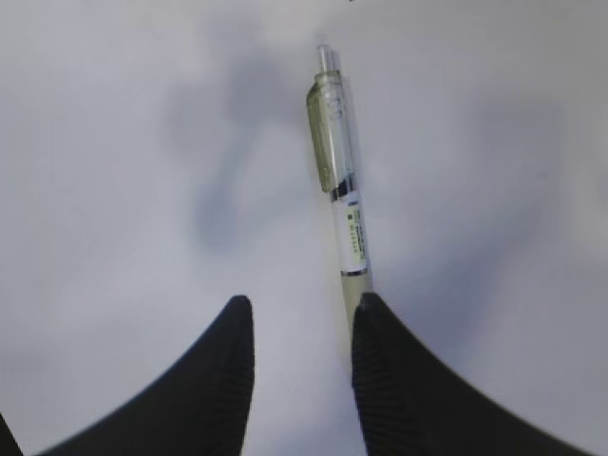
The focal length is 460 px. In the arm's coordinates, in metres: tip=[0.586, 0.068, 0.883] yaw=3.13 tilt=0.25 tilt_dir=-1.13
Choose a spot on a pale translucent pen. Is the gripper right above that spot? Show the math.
Pale translucent pen: pixel (326, 104)
Spot straight below the gripper: (318, 227)
Offset right in the picture ≈ 0.002 m
Offset up in the picture ≈ 0.053 m
Picture right, in the arm's axes = (cos(yaw), sin(yaw)) = (cos(3.13), sin(3.13)) = (-1.000, 0.012)
Picture up, in the arm's axes = (-sin(yaw), cos(yaw)) = (-0.012, -1.000)
Move = offset right × picture right + offset up × picture up = 0.002 × (-1.000, 0.012) + 0.053 × (-0.012, -1.000) = (-0.003, -0.053) m
Target = tip + move = (0.586, 0.068) + (-0.003, -0.053) = (0.583, 0.015) m
Distance to move = √((-0.003)² + (-0.053)²) = 0.053 m
Lined up (within 0.02 m)? 0.053 ≥ 0.02, so no
